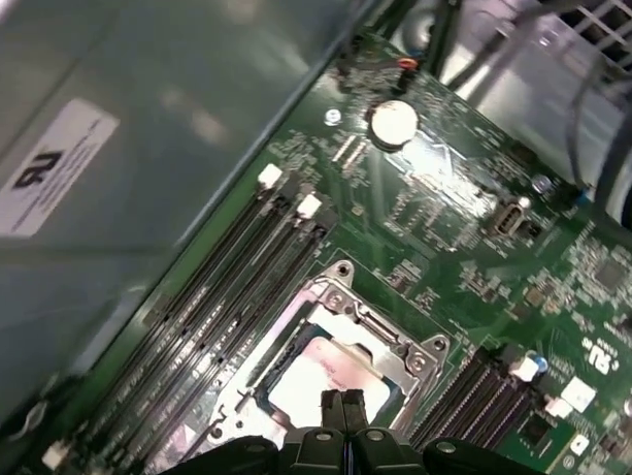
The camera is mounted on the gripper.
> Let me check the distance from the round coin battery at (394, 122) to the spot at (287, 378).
12.3 centimeters
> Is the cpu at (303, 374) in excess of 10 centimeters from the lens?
Yes
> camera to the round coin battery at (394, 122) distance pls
18.4 centimeters
